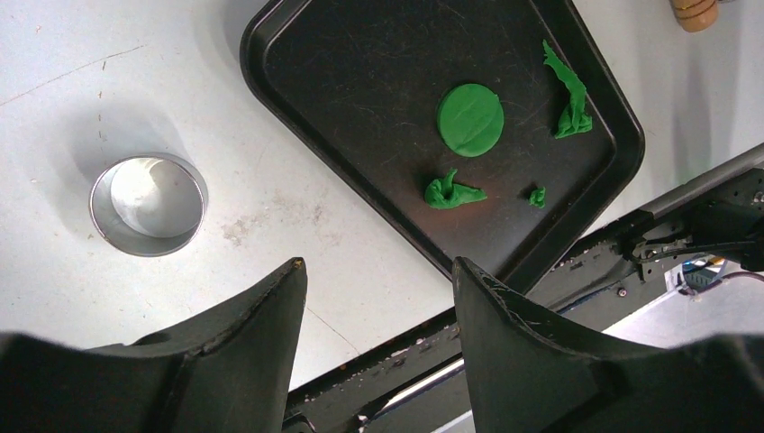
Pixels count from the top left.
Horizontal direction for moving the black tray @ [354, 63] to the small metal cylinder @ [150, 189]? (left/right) left
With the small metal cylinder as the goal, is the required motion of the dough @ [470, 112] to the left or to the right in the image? left
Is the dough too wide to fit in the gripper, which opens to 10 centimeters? no
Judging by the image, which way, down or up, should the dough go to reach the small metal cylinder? down
